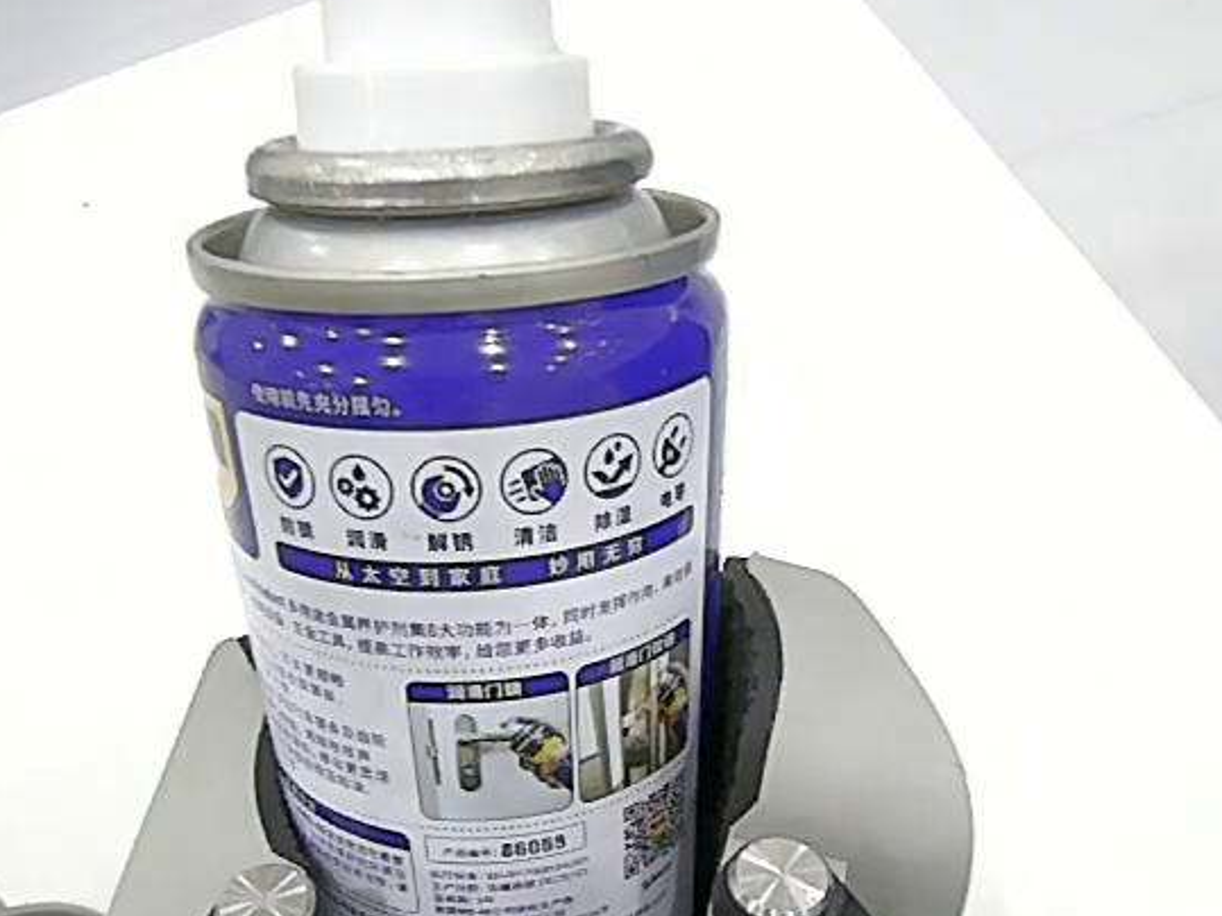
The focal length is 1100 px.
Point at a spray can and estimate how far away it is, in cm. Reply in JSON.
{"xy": [461, 350], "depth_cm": 7.3}
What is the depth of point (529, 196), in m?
0.07
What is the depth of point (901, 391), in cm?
19.2
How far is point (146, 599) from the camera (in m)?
0.20
